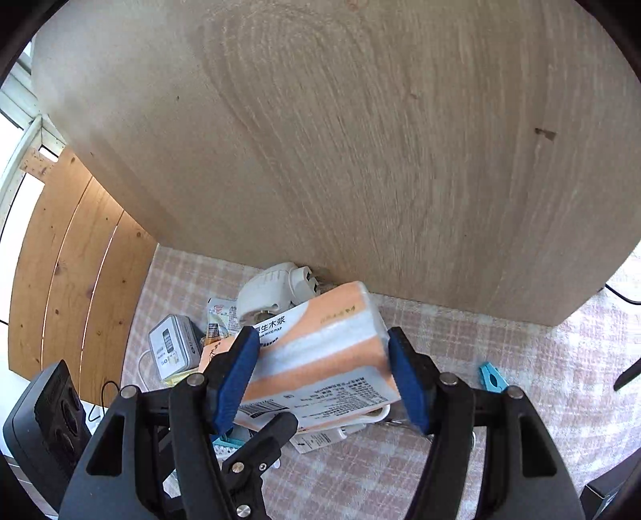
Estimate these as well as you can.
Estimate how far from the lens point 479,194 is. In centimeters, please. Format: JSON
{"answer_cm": 8.3}

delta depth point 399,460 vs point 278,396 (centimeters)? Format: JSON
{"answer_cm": 4.5}

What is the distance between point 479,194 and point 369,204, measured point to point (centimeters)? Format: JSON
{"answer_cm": 5.3}

